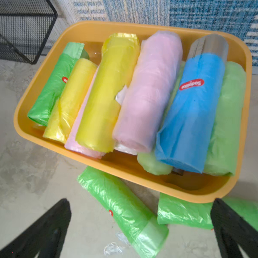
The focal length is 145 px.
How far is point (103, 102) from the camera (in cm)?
17.4
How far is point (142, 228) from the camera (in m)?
0.194
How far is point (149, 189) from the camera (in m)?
0.248
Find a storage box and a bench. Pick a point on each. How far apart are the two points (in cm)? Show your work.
Storage box: pixel (92, 24), depth ≈ 30.1 cm
Bench: pixel (3, 178), depth ≈ 29.8 cm
Gap in the image plane ≈ 34.8 cm
Depth gap = 30.1 − 29.8 = 0.3 cm
Distance = √(gap in the image plane² + depth gap²) = √(34.8² + 0.3²) = 34.8 cm
